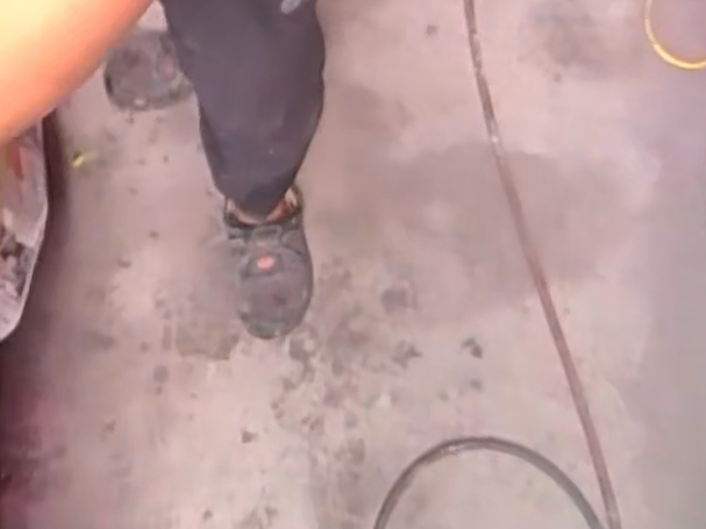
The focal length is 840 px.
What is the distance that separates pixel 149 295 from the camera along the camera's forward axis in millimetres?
1154

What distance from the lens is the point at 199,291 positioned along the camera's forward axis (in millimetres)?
1164

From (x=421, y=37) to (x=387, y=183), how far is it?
0.228m

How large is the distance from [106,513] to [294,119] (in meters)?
0.599

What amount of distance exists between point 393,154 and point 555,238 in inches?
10.44

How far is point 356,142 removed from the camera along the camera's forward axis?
4.174 feet

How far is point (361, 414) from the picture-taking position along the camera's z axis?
3.844ft

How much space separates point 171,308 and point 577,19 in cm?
76.6

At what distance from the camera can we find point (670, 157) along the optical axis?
1.291 metres

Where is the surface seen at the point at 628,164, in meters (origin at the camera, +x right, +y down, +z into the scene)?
(0.391, -0.150, 1.295)

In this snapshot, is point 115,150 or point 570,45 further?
point 570,45

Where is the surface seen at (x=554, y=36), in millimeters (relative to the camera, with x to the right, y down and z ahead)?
(304, -356, 1344)

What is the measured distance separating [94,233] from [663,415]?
83.1 centimetres

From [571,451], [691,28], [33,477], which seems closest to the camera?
[33,477]

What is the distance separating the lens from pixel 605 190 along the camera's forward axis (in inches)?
51.12

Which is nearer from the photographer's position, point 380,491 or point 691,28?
point 380,491

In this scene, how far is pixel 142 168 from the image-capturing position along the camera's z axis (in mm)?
1186

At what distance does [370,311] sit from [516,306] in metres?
0.201

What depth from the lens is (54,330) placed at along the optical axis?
1.146m

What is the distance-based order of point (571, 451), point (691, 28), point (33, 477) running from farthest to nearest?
point (691, 28) > point (571, 451) > point (33, 477)

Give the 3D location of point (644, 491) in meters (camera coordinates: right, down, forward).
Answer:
(0.376, 0.296, 1.220)

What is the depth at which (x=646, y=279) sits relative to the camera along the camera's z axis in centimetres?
128.9

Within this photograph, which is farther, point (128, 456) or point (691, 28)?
point (691, 28)
